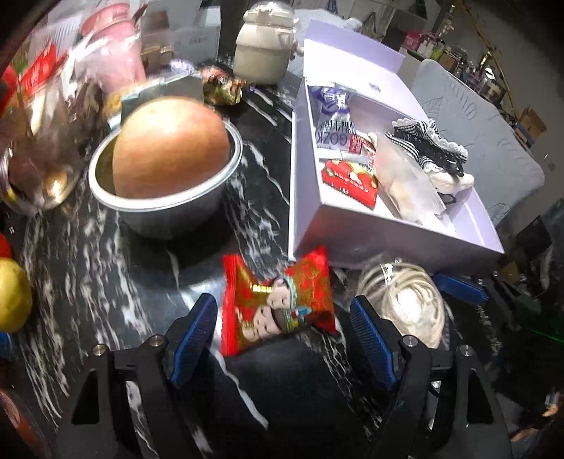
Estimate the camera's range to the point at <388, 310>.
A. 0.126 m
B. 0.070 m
A. 0.126 m
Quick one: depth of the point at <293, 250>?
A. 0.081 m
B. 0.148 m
B. 0.148 m
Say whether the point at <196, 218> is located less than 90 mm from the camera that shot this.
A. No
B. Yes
A. No
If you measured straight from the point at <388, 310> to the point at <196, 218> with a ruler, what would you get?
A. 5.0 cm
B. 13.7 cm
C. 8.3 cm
B. 13.7 cm
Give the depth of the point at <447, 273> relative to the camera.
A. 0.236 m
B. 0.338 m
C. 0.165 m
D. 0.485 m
C. 0.165 m
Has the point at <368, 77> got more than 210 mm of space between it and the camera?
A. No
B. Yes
B. Yes
